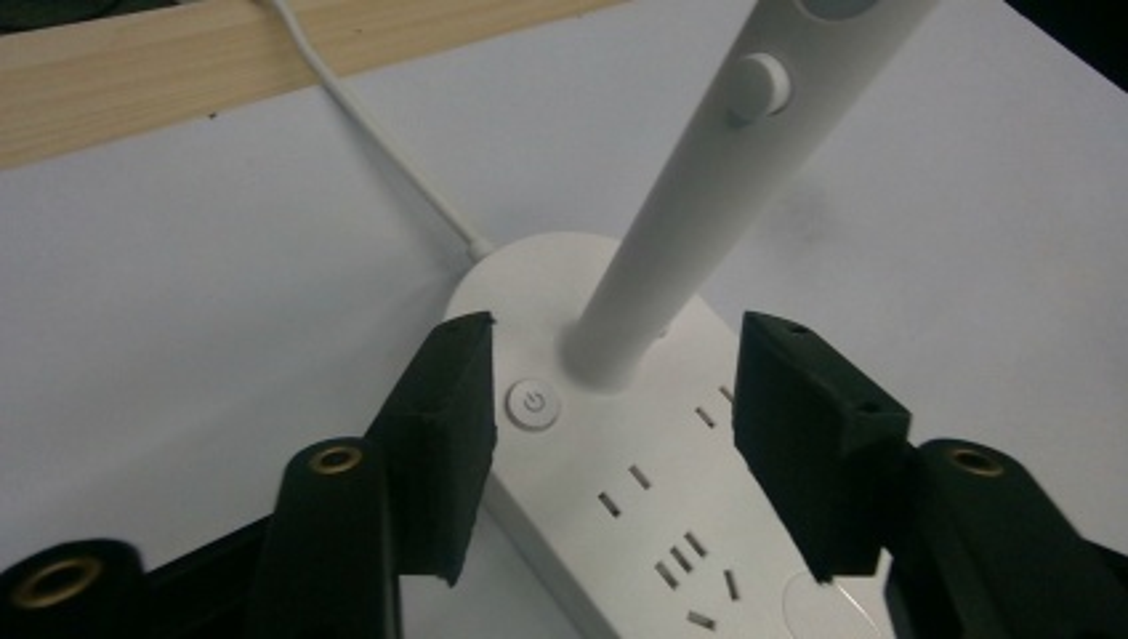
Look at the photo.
How much is the width of the round power button? Tell me briefly.
1.6 cm, roughly.
Which is closer: the round power button, the stem? Tell me briefly.
It's the stem.
